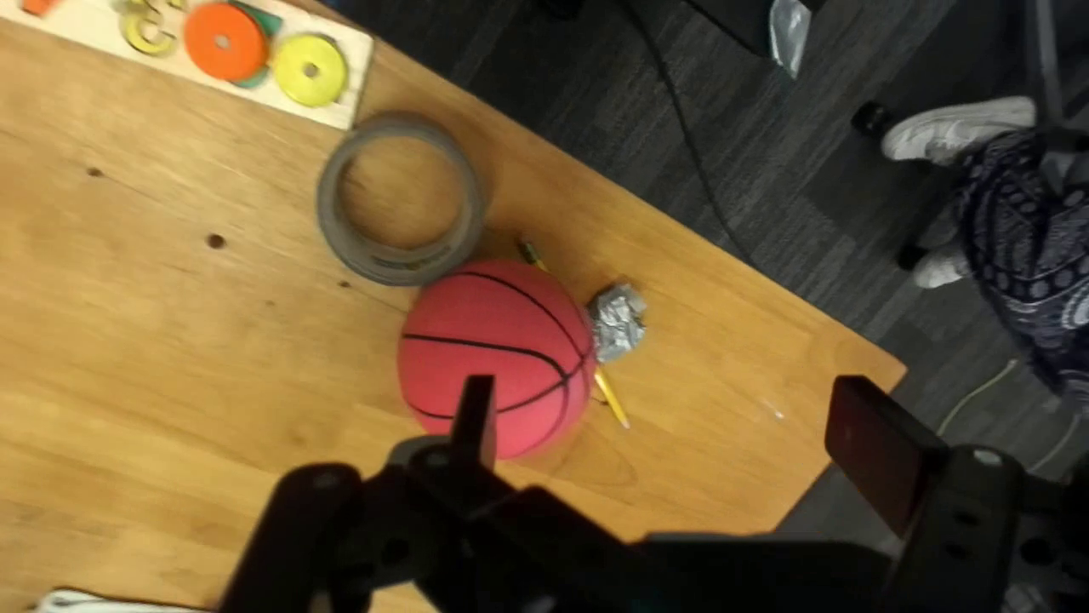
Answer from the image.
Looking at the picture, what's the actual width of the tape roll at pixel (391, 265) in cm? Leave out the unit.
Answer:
9.0
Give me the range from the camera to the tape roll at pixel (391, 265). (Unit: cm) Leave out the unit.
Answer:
37.1
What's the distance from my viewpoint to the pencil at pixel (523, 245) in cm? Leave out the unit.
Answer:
41.3
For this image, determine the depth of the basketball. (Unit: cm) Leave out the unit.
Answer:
33.3
